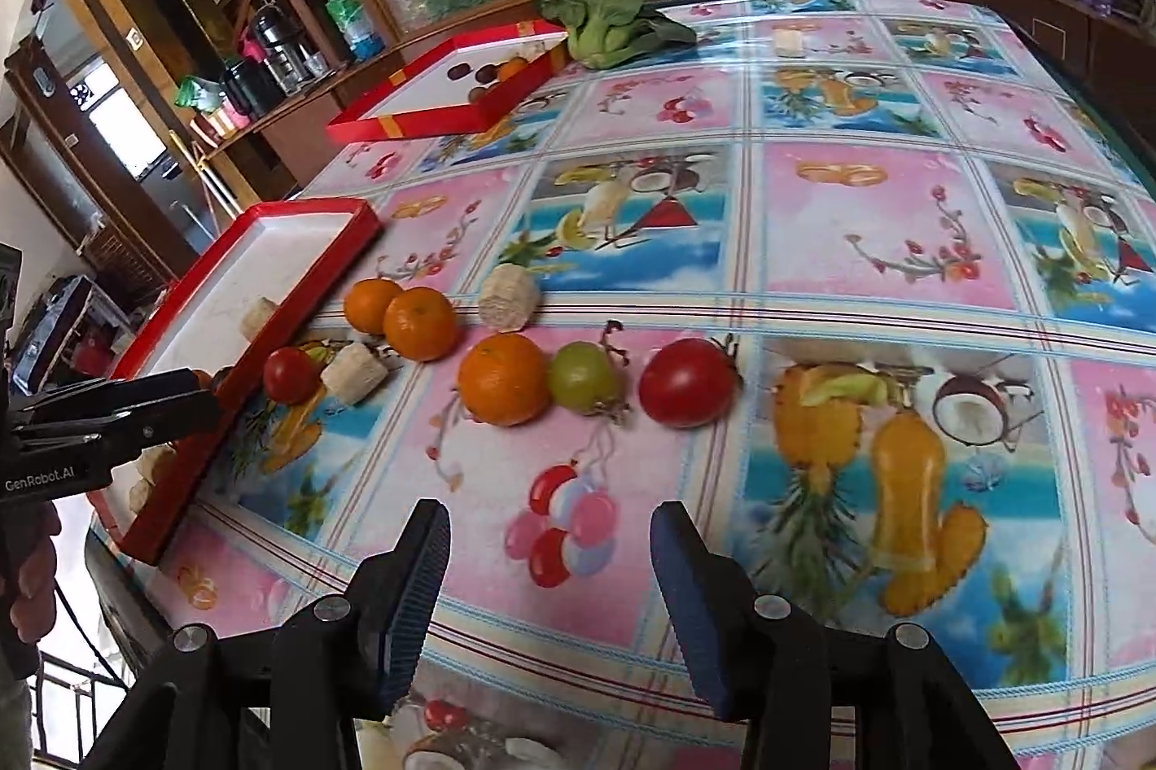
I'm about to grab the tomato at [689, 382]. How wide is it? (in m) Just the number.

0.031

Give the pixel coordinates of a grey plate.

not found

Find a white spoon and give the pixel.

not found

